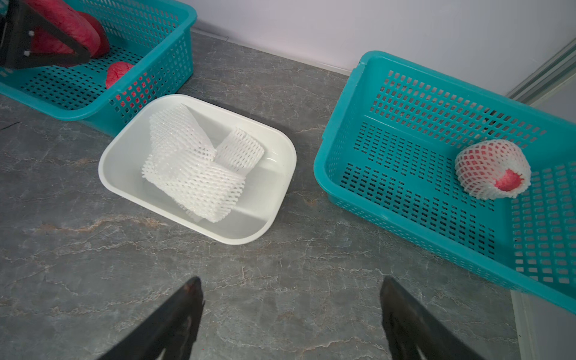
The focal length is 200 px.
### On which side, left or right, of the fingers is the rounded white tub near (103,168)?
left

### The gripper must shift which way to line up with the netted apple near (489,168), left or right?
right

